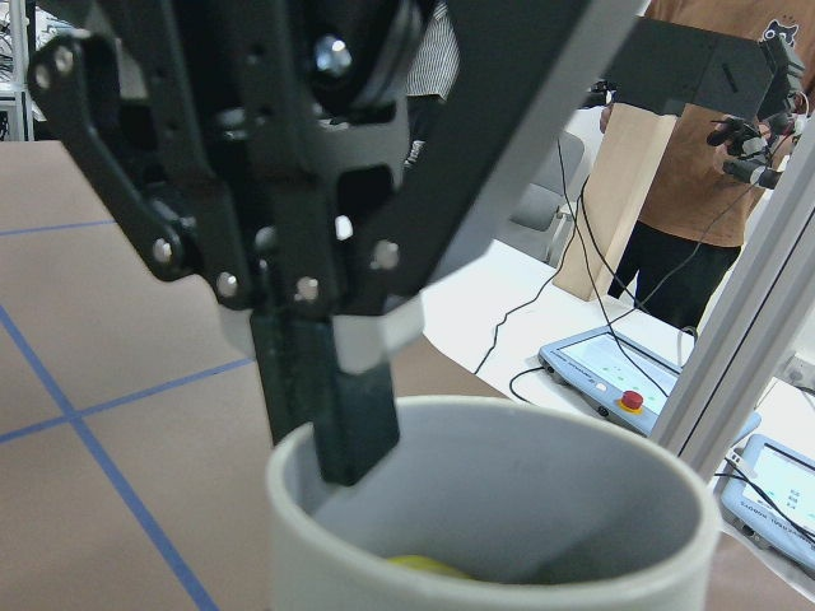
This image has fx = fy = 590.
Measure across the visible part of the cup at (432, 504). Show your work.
Physical size ≈ 8.7 cm
Edge pixels: (271, 504), (715, 504)
Apparent size = 715 - 271 = 444 px
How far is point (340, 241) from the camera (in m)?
0.13
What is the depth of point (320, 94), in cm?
12.3
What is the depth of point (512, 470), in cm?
15.7
